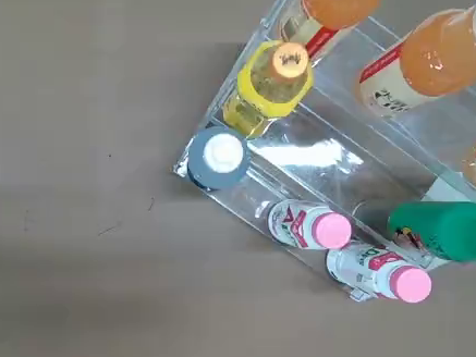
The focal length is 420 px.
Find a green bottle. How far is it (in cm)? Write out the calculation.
Pixel: (458, 231)
Endpoints: (455, 260), (458, 203)
Apparent size = sqrt((458 - 455)^2 + (260 - 203)^2) = 57 px
True size ≈ 6.0 cm
Distance from the camera = focal length * true size / apparent size = 420 * 6.0 / 57 = 44.2 cm
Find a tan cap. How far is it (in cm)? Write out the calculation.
Pixel: (291, 59)
Endpoints: (271, 60), (308, 60)
Apparent size = 308 - 271 = 37 px
True size ≈ 2.9 cm
Distance from the camera = focal length * true size / apparent size = 420 * 2.9 / 37 = 32.9 cm
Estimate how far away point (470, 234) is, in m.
0.414
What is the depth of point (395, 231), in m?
0.535
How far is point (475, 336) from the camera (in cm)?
67.0
